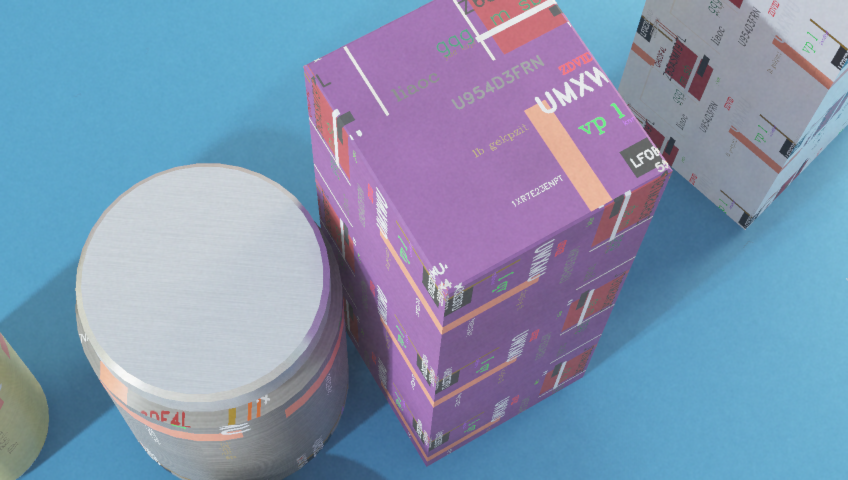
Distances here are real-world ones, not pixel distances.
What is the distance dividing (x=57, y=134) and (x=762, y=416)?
0.29m

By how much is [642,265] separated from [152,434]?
0.679 ft

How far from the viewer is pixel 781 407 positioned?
1.939 feet

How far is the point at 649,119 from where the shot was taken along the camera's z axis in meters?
0.61

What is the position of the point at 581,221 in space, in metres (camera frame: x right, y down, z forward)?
(0.040, -0.005, 0.403)

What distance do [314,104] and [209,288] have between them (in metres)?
0.08

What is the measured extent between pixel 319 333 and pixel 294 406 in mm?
30

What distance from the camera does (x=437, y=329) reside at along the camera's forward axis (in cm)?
42.7

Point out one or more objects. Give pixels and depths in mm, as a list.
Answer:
- box [477,207]: 402 mm

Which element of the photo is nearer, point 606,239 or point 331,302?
point 606,239

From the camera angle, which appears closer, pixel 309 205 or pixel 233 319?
pixel 233 319

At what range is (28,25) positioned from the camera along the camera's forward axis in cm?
64.0

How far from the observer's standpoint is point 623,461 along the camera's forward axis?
58.2cm

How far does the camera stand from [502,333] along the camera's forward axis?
462 millimetres

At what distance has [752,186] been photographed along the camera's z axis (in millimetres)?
585

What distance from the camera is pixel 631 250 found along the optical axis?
0.46 metres

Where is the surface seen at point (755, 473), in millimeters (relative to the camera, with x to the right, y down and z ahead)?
(123, 87, 582)

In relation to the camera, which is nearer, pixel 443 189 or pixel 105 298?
pixel 443 189
